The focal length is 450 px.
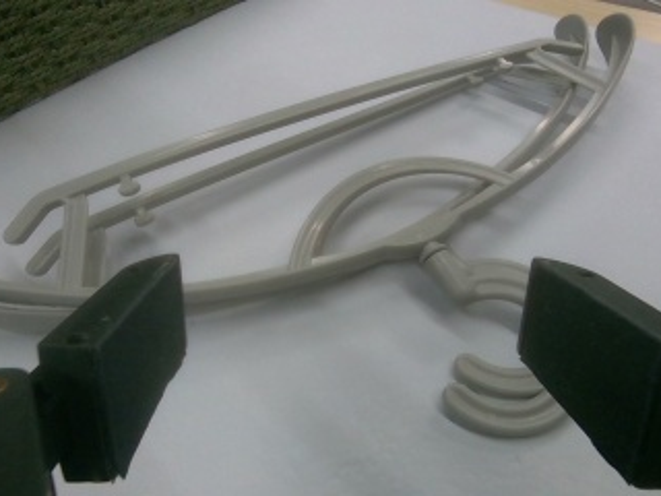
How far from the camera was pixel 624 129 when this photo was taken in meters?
0.278

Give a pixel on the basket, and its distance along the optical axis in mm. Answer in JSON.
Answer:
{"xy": [29, 63], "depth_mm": 317}

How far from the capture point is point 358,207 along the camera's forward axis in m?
0.249

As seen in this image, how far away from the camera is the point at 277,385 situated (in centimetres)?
18.8

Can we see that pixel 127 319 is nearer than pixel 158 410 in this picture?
Yes

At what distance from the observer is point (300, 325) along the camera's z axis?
205mm

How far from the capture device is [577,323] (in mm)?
83

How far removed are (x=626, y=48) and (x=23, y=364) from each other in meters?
0.379

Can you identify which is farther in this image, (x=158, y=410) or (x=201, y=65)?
(x=201, y=65)

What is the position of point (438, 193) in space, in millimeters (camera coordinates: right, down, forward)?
(60, -30, 252)

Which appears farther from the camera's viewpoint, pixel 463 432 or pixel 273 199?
pixel 273 199

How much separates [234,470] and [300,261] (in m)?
0.091

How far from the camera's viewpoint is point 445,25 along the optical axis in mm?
371

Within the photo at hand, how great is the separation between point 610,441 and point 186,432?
152 mm

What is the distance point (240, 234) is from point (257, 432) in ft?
0.346

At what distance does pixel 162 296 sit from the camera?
84 mm

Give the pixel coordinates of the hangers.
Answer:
(391, 195)

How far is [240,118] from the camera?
1.007ft

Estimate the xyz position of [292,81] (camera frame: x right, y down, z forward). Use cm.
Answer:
(-2.9, -12.3, 33.1)
